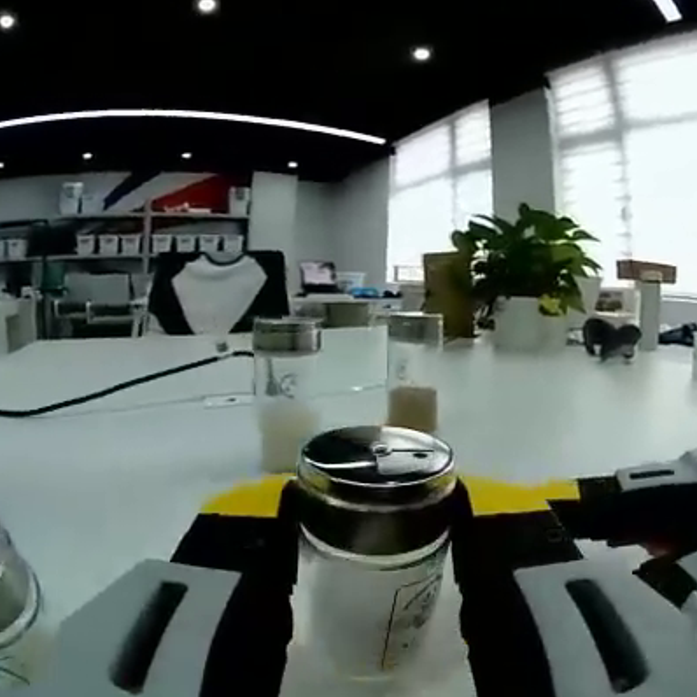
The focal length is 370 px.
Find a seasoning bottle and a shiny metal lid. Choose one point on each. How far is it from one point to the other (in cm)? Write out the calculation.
Seasoning bottle: at (414, 331), depth ≈ 33.5 cm
Shiny metal lid: at (293, 335), depth ≈ 26.2 cm
Difference across the image ≈ 9.4 cm
Depth difference = 33.5 - 26.2 = 7.3 cm
Total distance = √(difference across the image² + depth difference²) = √(9.4² + 7.3²) = 11.9 cm
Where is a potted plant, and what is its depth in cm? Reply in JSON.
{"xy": [531, 261], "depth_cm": 81.9}
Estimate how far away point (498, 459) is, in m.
0.300
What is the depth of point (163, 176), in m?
4.334
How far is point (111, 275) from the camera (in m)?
3.727
